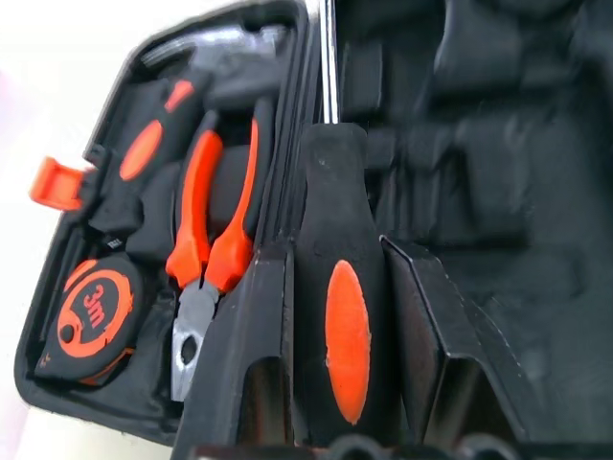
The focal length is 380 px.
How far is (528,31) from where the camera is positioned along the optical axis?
16.5 cm

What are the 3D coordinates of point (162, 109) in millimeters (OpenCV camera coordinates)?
(-85, -73, 225)

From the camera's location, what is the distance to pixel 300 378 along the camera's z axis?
0.242 feet

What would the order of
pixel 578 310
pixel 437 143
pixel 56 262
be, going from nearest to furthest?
pixel 578 310 < pixel 437 143 < pixel 56 262

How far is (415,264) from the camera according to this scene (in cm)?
7.6

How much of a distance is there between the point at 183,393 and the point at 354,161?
0.372 ft

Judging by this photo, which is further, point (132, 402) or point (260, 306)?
point (132, 402)

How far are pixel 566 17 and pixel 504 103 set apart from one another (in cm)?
4.8

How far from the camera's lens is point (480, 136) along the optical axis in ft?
0.486

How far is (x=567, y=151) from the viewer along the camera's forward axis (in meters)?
0.142

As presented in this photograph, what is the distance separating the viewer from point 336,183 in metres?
0.089

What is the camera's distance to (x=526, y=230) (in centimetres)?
13.3

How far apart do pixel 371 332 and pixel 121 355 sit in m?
0.134

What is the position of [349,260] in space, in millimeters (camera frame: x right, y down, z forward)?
(9, 6, 81)

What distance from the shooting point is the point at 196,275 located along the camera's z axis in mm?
164

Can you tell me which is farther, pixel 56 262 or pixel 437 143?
pixel 56 262

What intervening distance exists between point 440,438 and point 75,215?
0.213 meters

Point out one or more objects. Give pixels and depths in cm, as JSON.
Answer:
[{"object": "black-orange screwdriver", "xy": [344, 316], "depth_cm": 7.4}]
